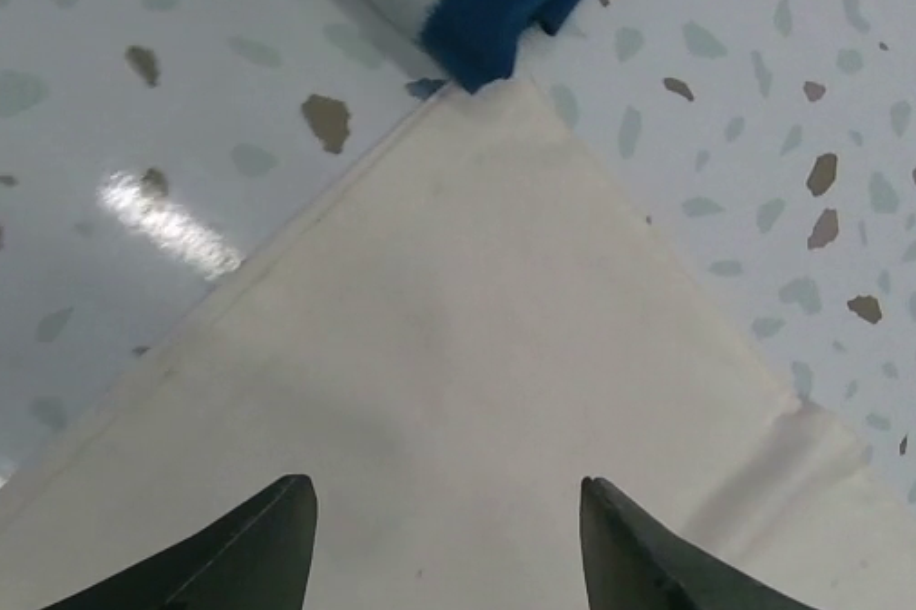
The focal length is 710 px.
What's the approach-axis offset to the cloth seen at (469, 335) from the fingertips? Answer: 0.095 metres
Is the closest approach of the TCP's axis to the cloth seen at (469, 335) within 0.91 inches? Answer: no
